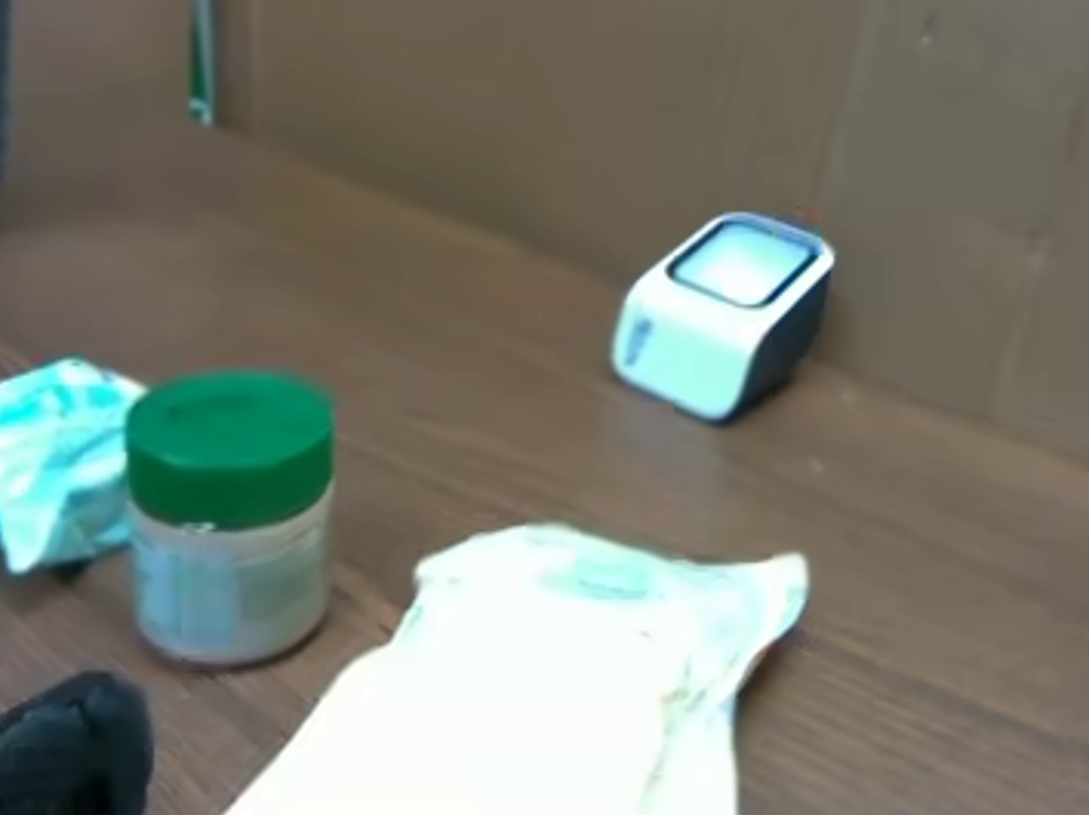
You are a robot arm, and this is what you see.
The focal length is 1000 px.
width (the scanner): 110 mm
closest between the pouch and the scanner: the pouch
